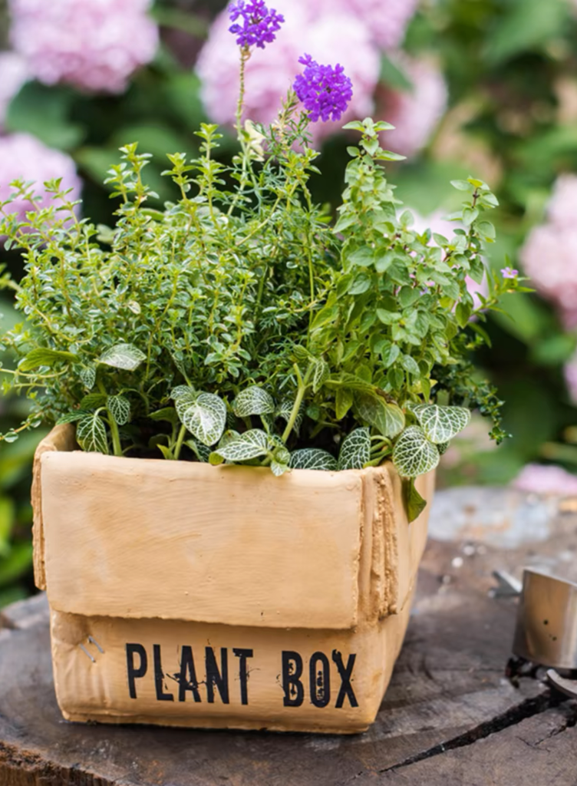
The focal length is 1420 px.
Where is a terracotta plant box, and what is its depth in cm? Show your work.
Pixel: (221, 589)
Endpoints: (35, 567), (410, 609)
Apparent span = sqrt((410 - 35)^2 + (609 - 567)^2) = 377 px
Real span ≈ 16.2 cm
Distance from the camera = focal length * real span / apparent span = 1420 * 16.2 / 377 = 61.0 cm
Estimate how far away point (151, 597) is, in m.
0.61
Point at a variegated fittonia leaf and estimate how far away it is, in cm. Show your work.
Pixel: (200, 414)
Endpoints: (177, 388), (220, 436)
Apparent span = sqrt((220 - 177)^2 + (436 - 388)^2) = 64 px
Real span ≈ 2.8 cm
Distance from the camera = focal length * real span / apparent span = 1420 * 2.8 / 64 = 62.1 cm
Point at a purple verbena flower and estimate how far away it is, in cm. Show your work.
Pixel: (323, 90)
Endpoints: (301, 57), (340, 119)
Apparent span = sqrt((340 - 301)^2 + (119 - 57)^2) = 73 px
Real span ≈ 3.1 cm
Distance from the camera = focal length * real span / apparent span = 1420 * 3.1 / 73 = 60.3 cm
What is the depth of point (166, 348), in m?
0.63
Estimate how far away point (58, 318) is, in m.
0.62
